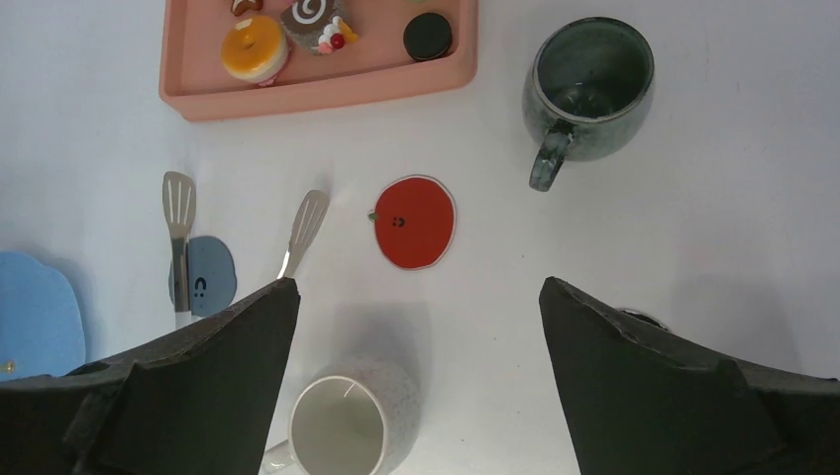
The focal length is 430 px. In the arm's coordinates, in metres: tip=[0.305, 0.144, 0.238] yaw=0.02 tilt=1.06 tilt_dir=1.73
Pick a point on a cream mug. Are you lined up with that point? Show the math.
Cream mug: pixel (354, 420)
Going straight down, the gripper lands at: (487, 294)
Gap right in the picture ≈ -0.118 m
Gap up in the picture ≈ -0.110 m
Picture right, in the arm's axes = (cos(yaw), sin(yaw)) = (cos(0.02), sin(0.02)) = (1.000, 0.020)
Picture up, in the arm's axes = (-sin(yaw), cos(yaw)) = (-0.020, 1.000)
Move = gap right × picture right + gap up × picture up = -0.118 × (1.000, 0.020) + (-0.110) × (-0.020, 1.000) = (-0.116, -0.112) m
Goal = tip + move = (0.305, 0.144) + (-0.116, -0.112) = (0.189, 0.032) m
Length of the move = √((-0.116)² + (-0.112)²) = 0.161 m
Lined up (within 0.02 m)? 0.161 ≥ 0.02, so no
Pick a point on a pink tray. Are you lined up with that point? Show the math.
Pink tray: pixel (368, 73)
Going straight down, the gripper lands at: (487, 294)
Gap right in the picture ≈ -0.100 m
Gap up in the picture ≈ 0.202 m
Picture right, in the arm's axes = (cos(yaw), sin(yaw)) = (cos(0.02), sin(0.02)) = (1.000, 0.020)
Picture up, in the arm's axes = (-sin(yaw), cos(yaw)) = (-0.020, 1.000)
Move = gap right × picture right + gap up × picture up = -0.100 × (1.000, 0.020) + 0.202 × (-0.020, 1.000) = (-0.104, 0.200) m
Goal = tip + move = (0.305, 0.144) + (-0.104, 0.200) = (0.201, 0.344) m
Length of the move = √((-0.104)² + 0.200²) = 0.225 m
Lined up (within 0.02 m)? 0.225 ≥ 0.02, so no
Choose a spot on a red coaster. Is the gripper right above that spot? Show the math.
Red coaster: pixel (415, 205)
Going straight down, the gripper lands at: (487, 294)
Gap right in the picture ≈ -0.065 m
Gap up in the picture ≈ 0.083 m
Picture right, in the arm's axes = (cos(yaw), sin(yaw)) = (cos(0.02), sin(0.02)) = (1.000, 0.020)
Picture up, in the arm's axes = (-sin(yaw), cos(yaw)) = (-0.020, 1.000)
Move = gap right × picture right + gap up × picture up = -0.065 × (1.000, 0.020) + 0.083 × (-0.020, 1.000) = (-0.067, 0.082) m
Goal = tip + move = (0.305, 0.144) + (-0.067, 0.082) = (0.238, 0.226) m
Length of the move = √((-0.067)² + 0.082²) = 0.106 m
Lined up (within 0.02 m)? 0.106 ≥ 0.02, so no
